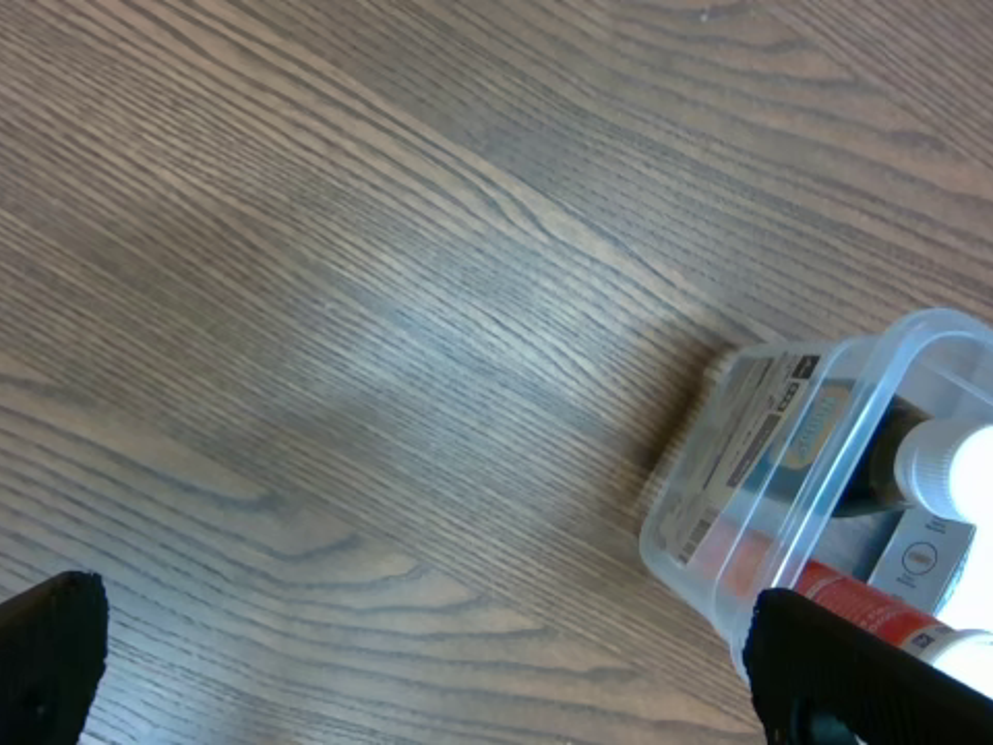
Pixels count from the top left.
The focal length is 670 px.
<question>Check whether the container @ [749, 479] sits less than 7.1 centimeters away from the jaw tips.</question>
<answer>Nope</answer>
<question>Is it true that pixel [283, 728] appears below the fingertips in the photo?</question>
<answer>Yep</answer>
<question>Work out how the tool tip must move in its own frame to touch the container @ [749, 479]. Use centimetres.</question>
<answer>Right: 11.3 centimeters, down: 6.2 centimeters and forward: 12.1 centimeters</answer>
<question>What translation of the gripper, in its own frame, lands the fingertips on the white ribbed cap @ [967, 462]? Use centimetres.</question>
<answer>Right: 15.3 centimeters, down: 3.2 centimeters and forward: 8.7 centimeters</answer>
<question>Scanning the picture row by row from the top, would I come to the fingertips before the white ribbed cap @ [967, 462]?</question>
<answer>Nope</answer>
